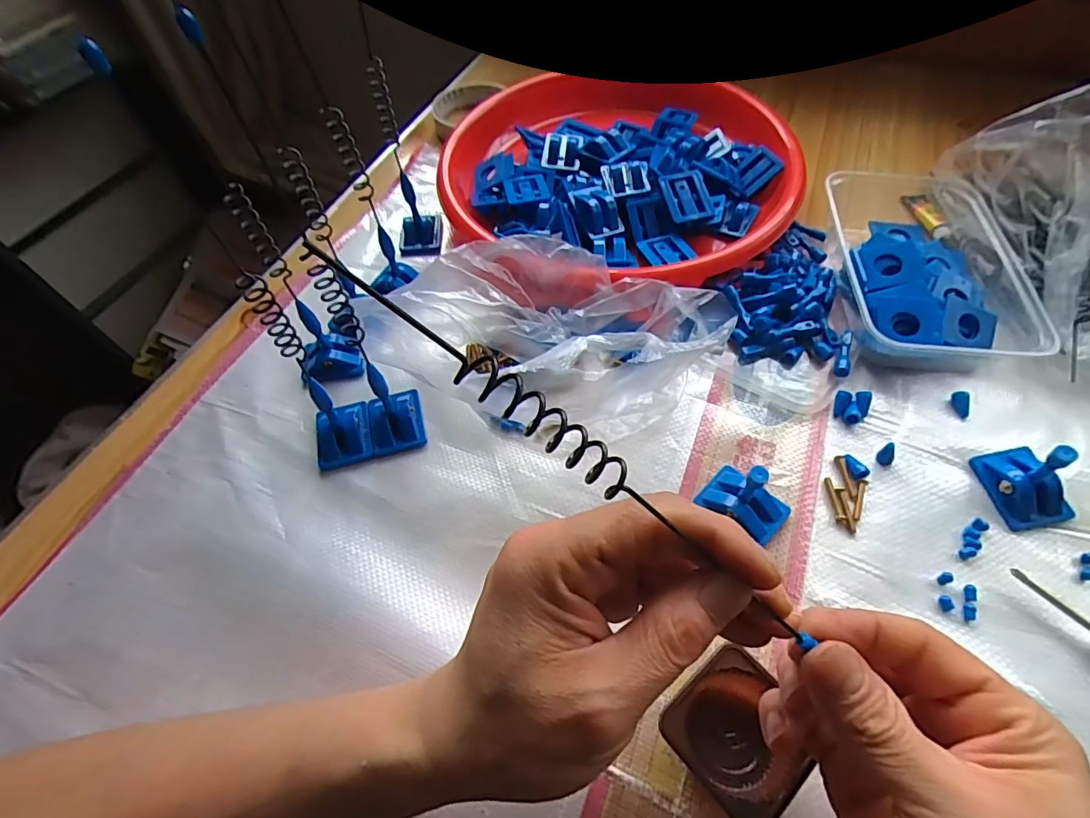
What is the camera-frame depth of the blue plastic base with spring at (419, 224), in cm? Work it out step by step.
Edge pixels: (377, 57), (415, 256)
Actual size parallel to the image plane ~ 15.6 cm
Size in pixels = sqrt((415 - 377)**2 + (256 - 57)**2) = 203 px
Focal length ~ 520 px
Depth = focal length * actual size / size in pixels = 520 * 15.6 / 203 = 40.0 cm
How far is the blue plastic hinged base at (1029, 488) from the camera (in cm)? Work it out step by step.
Edge pixels: (969, 459), (1076, 459)
Actual size parallel to the image plane ~ 5.8 cm
Size in pixels = 1076 - 969 = 107 px
Depth = focal length * actual size / size in pixels = 520 * 5.8 / 107 = 28.2 cm
